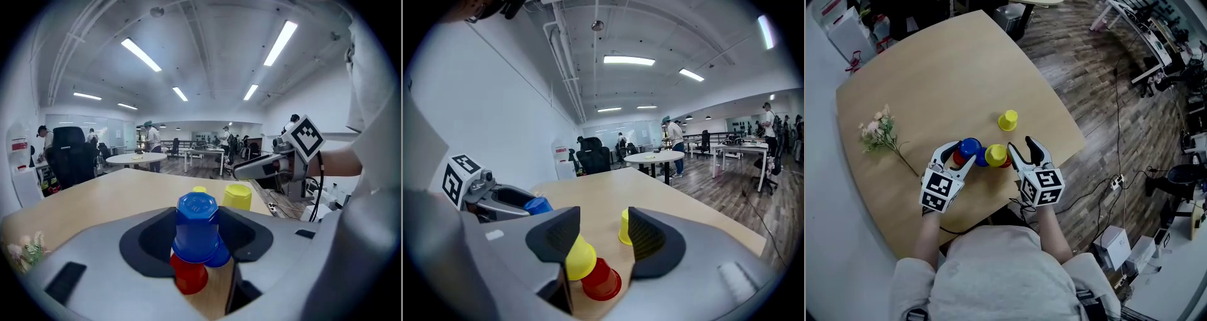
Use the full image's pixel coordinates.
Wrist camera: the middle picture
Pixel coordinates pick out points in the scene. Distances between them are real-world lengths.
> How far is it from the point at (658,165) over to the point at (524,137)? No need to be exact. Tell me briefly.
About 12 ft.
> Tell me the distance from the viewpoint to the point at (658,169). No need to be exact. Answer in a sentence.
That's 9 ft.
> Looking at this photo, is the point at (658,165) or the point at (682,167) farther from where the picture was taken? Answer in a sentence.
The point at (658,165) is further away.
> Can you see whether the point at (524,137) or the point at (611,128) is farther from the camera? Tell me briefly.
The point at (611,128), by depth.
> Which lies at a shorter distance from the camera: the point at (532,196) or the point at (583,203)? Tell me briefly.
The point at (532,196), by the look of it.
